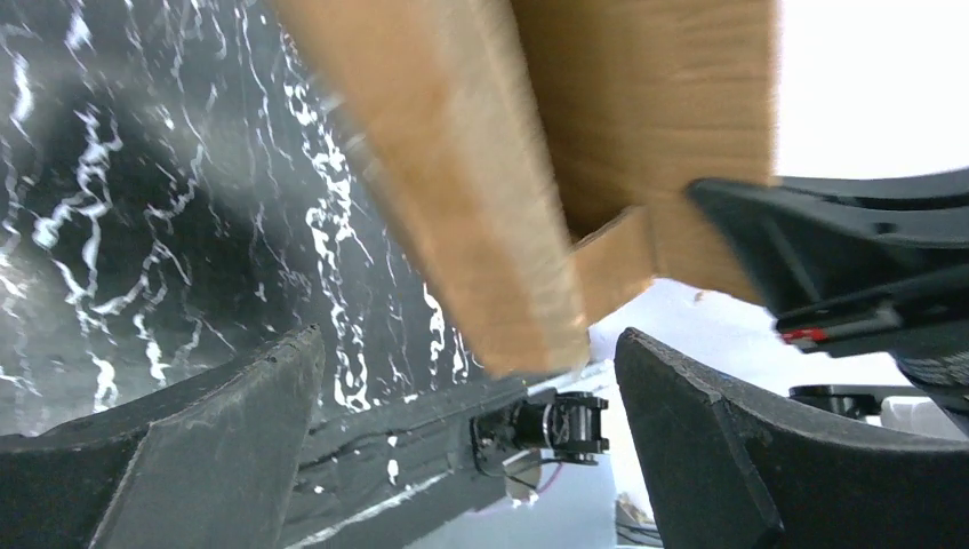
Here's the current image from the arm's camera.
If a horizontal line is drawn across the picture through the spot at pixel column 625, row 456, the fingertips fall above it.
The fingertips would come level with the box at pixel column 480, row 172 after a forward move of 8.2 centimeters.
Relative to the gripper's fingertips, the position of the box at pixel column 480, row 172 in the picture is higher.
